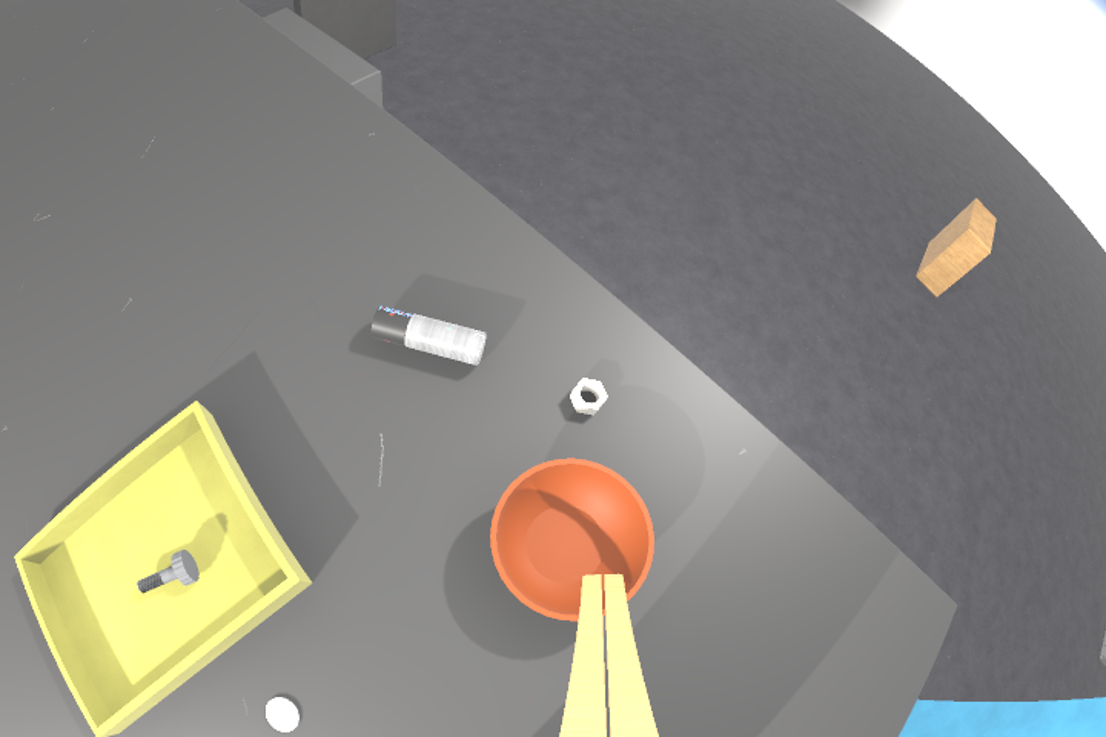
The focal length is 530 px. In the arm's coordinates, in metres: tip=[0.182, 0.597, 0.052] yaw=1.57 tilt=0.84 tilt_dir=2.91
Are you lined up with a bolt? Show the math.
Bolt: at (178, 570)
Spot straight below the gripper: (547, 592)
Error right in the picture: about -0.207 m
Error up in the picture: about -0.008 m (measured parallel to the ground, though from here the point appears above the landing spot)
Picture right, in the arm's axes = (cos(yaw), sin(yaw)) = (cos(1.57), sin(1.57)) = (0.001, 1.000)
Picture up, in the arm's axes = (-sin(yaw), cos(yaw)) = (-1.000, 0.001)
Move = error right * picture right + error up * picture up = -0.207 * (0.001, 1.000) + (-0.008) * (-1.000, 0.001) = (0.008, -0.207) m
Goal = tip + move = (0.182, 0.597) + (0.008, -0.207) = (0.190, 0.390) m
Distance to move = sqrt(0.008^2 + (-0.207)^2) = 0.207 m
Lined up (within 0.02 m)? 0.207 >= 0.02, so no
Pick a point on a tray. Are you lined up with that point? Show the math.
Tray: at (137, 545)
Spot straight below the gripper: (547, 592)
Error right in the picture: about -0.252 m
Error up in the picture: about 0.001 m
Picture right, in the arm's axes = (cos(yaw), sin(yaw)) = (cos(1.57), sin(1.57)) = (0.001, 1.000)
Picture up, in the arm's axes = (-sin(yaw), cos(yaw)) = (-1.000, 0.001)
Move = error right * picture right + error up * picture up = -0.252 * (0.001, 1.000) + 0.001 * (-1.000, 0.001) = (-0.001, -0.252) m
Goal = tip + move = (0.182, 0.597) + (-0.001, -0.252) = (0.181, 0.345) m
Distance to move = sqrt((-0.001)^2 + (-0.252)^2) = 0.252 m
Lined up (within 0.02 m)? 0.252 >= 0.02, so no
